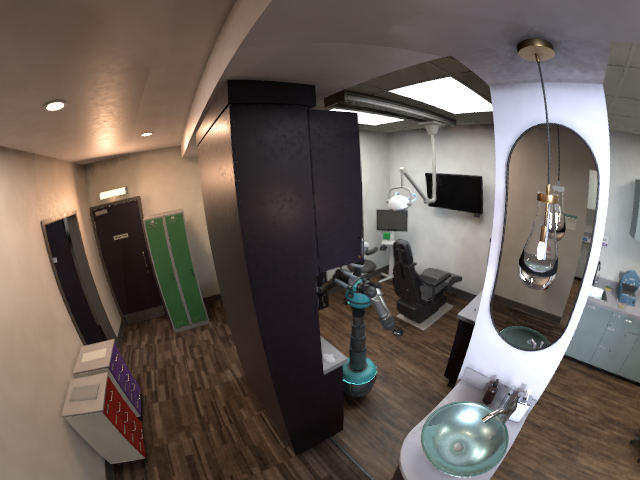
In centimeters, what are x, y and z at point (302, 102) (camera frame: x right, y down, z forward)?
(-8.0, -63.0, 103.1)

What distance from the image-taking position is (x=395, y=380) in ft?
7.667

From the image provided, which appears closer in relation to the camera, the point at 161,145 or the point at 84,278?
the point at 84,278

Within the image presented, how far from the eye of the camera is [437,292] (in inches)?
121.34

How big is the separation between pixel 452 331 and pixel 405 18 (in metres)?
3.509

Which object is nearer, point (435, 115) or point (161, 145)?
point (435, 115)

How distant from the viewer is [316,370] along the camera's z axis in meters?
1.434

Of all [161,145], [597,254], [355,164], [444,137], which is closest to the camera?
[597,254]

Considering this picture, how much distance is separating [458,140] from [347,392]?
371.0cm

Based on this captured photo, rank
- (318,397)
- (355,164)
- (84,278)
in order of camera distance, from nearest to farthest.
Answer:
(355,164) < (318,397) < (84,278)

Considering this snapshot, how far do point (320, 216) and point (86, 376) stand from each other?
251.6 centimetres

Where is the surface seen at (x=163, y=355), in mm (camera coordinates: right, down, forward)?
(-2169, 1601, 2756)

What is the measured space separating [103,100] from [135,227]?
2.838 meters

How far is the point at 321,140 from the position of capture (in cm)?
115.5

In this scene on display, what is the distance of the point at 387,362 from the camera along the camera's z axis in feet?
8.623

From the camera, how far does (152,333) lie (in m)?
3.218

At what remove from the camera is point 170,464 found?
1.285m

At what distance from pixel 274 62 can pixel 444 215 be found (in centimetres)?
379.8

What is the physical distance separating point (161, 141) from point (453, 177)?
4162 millimetres

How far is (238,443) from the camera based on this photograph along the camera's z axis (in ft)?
5.411

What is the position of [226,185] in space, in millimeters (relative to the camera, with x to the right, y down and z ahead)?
(-434, -253, 1094)

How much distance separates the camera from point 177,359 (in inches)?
106.90

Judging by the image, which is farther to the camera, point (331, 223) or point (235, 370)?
point (235, 370)
